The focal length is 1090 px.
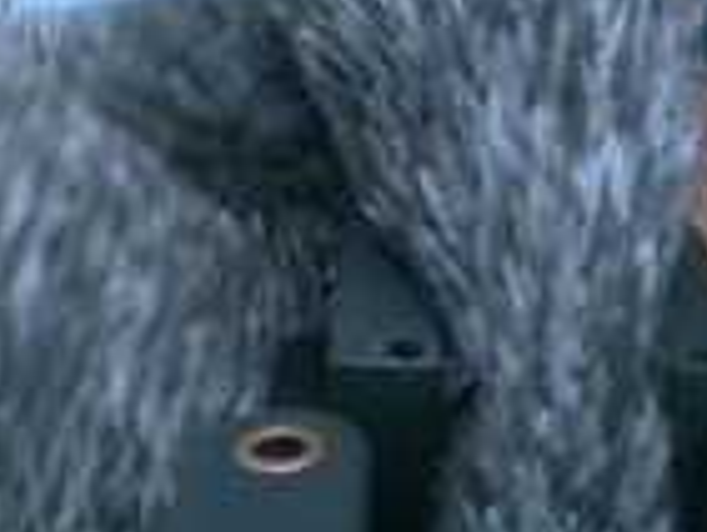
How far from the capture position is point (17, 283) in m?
0.11

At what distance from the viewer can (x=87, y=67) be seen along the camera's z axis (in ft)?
0.42

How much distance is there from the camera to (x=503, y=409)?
0.267 ft

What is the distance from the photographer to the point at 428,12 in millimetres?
95

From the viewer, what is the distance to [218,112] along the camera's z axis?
126mm

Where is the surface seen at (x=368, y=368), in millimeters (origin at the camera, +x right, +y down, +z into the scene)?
(1, 8, 82)

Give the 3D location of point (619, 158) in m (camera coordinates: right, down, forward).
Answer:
(0.022, -0.009, 0.089)

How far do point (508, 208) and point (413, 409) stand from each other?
0.02 metres

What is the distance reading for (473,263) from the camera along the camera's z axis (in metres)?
0.09

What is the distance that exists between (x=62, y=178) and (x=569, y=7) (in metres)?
0.06

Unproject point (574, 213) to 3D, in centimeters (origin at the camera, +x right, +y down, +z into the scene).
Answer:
(1.8, -0.4, 8.7)

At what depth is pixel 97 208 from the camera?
115 mm

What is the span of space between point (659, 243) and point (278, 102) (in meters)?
0.05

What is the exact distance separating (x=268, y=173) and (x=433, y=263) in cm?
4.2

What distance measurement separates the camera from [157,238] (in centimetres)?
11.7

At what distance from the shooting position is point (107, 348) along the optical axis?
108 mm
